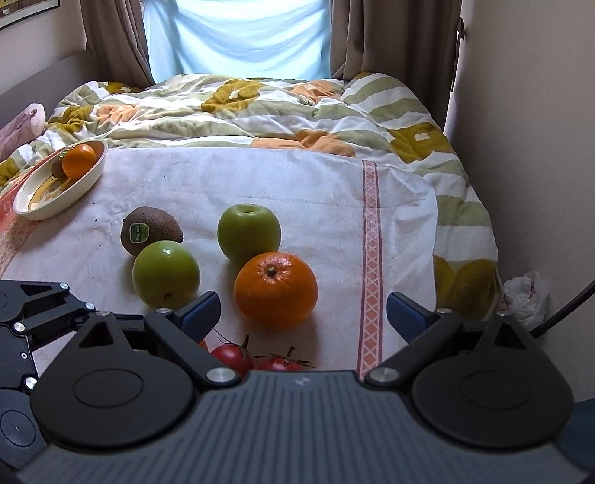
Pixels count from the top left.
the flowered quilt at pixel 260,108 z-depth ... 33.4 inches
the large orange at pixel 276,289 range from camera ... 6.9 inches
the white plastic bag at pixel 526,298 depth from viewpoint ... 18.9 inches
